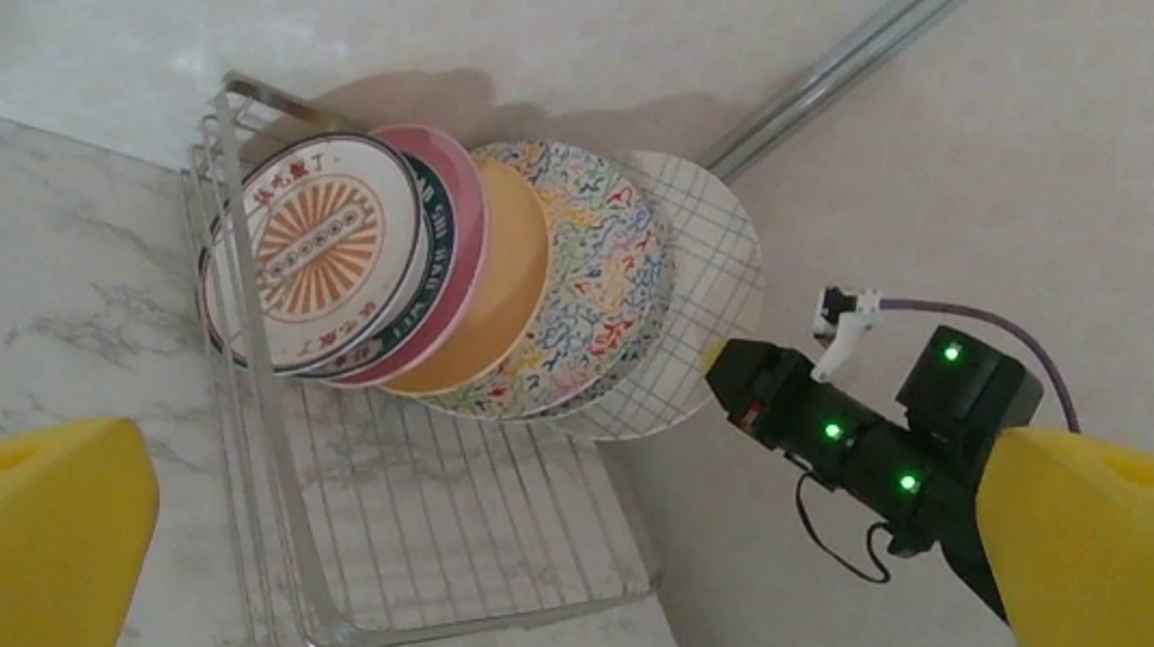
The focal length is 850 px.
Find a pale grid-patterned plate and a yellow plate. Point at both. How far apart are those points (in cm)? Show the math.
Pale grid-patterned plate: at (717, 253), depth ≈ 68.2 cm
Yellow plate: at (505, 305), depth ≈ 62.7 cm
Gap in the image plane ≈ 17.1 cm
Depth gap = 68.2 − 62.7 = 5.5 cm
Straight-line distance = √(gap in the image plane² + depth gap²) = √(17.1² + 5.5²) = 18.0 cm
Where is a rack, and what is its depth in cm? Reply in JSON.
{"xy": [391, 522], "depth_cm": 61.8}
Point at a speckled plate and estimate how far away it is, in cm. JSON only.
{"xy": [607, 242], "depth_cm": 70.2}
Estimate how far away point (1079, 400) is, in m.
0.69
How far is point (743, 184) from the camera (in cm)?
93.3
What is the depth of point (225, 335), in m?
0.56
